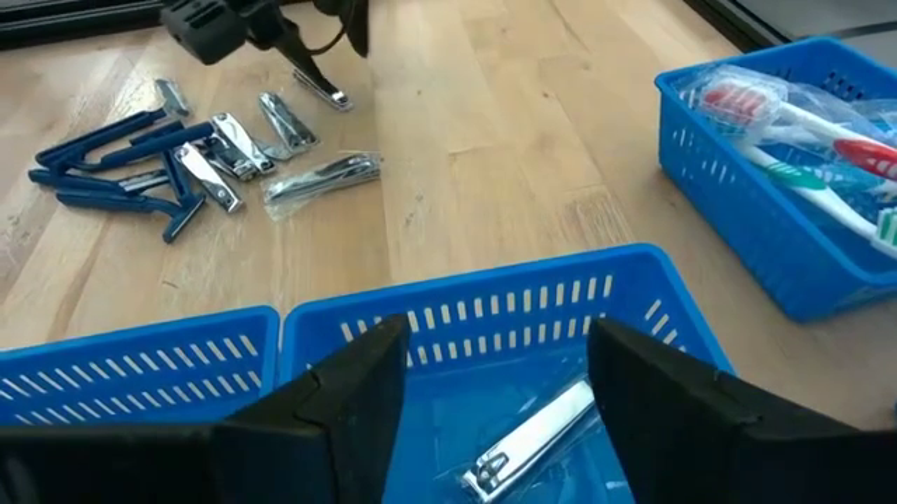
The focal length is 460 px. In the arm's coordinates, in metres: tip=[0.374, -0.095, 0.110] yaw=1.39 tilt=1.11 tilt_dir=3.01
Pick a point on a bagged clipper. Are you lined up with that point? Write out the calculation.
Bagged clipper: pixel (540, 430)
Where the gripper would land, going straight down: (502, 460)
Offset right in the image ≈ 0.016 m
Offset up in the image ≈ 0.011 m
Image right, in the arm's axes = (cos(yaw), sin(yaw)) = (cos(1.39), sin(1.39)) = (0.180, 0.984)
Image up, in the arm's axes = (-sin(yaw), cos(yaw)) = (-0.984, 0.180)
Move = offset right * image right + offset up * image up = 0.016 * (0.180, 0.984) + 0.011 * (-0.984, 0.180) = (-0.008, 0.018) m
Target = tip + move = (0.374, -0.095) + (-0.008, 0.018) = (0.366, -0.077) m
Length of the move = sqrt((-0.008)^2 + 0.018^2) = 0.01970 m
Lined up (within 0.02 m)? 0.01970 < 0.02, so yes
